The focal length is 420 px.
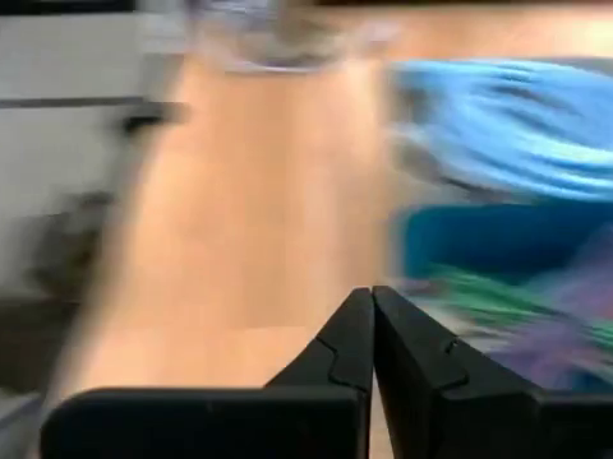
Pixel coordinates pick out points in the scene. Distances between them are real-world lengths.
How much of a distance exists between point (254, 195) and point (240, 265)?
68 mm

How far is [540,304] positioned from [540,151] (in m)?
0.09

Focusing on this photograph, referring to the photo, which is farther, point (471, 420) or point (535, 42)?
point (535, 42)

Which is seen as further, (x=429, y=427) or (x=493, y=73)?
(x=493, y=73)

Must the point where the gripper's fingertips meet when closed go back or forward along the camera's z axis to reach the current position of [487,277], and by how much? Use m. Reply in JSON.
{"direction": "forward", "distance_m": 0.139}

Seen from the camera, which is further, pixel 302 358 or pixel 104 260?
pixel 104 260

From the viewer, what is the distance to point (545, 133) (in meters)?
0.24

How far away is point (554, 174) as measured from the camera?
0.22 m

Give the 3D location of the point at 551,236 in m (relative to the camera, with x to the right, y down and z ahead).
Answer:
(0.144, 0.004, 0.236)

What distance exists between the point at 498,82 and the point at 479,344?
173 millimetres

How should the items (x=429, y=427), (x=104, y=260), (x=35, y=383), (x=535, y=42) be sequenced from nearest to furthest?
(x=429, y=427), (x=35, y=383), (x=104, y=260), (x=535, y=42)

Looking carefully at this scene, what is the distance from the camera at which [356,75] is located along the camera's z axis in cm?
43.9

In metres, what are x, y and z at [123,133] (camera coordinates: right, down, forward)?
(-0.168, -0.089, 0.389)

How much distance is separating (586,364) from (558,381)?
21mm

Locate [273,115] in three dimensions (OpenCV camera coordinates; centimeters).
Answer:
(-3.1, -11.0, 40.0)

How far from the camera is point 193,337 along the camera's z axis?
261mm

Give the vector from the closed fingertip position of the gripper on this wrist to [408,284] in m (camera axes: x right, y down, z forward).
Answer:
(0.044, 0.014, 0.135)

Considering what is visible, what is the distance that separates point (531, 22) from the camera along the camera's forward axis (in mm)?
505

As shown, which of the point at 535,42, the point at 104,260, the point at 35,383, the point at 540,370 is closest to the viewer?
the point at 540,370

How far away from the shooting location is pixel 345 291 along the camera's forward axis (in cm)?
27.7

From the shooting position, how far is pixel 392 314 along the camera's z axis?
0.08 metres

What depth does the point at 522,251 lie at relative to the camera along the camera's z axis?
0.812ft

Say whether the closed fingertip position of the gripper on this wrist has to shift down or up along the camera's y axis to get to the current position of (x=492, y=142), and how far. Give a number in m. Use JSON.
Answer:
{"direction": "up", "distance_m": 0.071}

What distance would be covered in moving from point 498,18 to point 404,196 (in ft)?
1.14

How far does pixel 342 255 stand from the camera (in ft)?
0.97

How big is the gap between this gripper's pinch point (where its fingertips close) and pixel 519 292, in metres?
0.17

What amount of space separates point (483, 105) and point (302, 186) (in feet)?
0.49
